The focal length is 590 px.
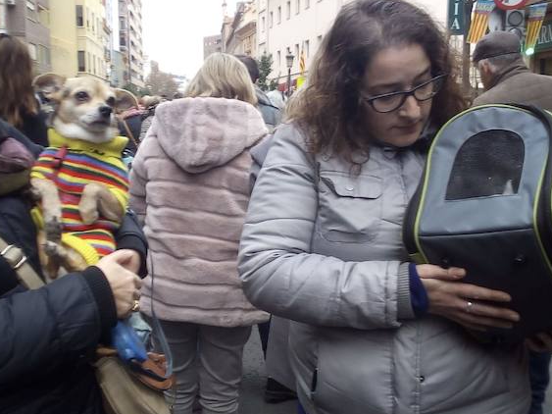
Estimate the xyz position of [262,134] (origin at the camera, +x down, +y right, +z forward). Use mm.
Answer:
(-395, -77, 3235)

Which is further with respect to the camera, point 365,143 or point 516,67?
point 516,67

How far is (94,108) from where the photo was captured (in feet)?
7.54

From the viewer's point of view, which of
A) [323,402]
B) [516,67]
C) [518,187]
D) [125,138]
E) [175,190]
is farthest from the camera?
[516,67]

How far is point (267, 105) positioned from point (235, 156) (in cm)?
215

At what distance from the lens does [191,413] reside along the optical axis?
3412 mm

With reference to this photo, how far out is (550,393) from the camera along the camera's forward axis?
4.49 m

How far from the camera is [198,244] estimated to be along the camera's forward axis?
3201 mm

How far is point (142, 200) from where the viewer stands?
11.1ft

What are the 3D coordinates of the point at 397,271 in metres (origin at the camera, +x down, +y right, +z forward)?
(0.17, 0.31, 1.58)

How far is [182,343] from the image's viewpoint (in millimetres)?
3315

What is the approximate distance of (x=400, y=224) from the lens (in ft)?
5.53

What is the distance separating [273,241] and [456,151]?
0.55m

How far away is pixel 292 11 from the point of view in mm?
50555

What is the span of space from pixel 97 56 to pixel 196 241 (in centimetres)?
5789

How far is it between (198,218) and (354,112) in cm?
154

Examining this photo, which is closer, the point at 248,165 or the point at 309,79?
the point at 309,79

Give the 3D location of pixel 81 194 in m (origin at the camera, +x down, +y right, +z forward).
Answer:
(-0.04, -0.66, 1.98)

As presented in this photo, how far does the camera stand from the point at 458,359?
1.64 meters

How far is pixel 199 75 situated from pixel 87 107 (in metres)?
1.34

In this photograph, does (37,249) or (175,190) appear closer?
(37,249)

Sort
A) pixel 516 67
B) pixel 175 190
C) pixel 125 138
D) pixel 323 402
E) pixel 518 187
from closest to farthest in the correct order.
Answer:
1. pixel 518 187
2. pixel 323 402
3. pixel 125 138
4. pixel 175 190
5. pixel 516 67

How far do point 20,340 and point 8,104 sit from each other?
2729 millimetres
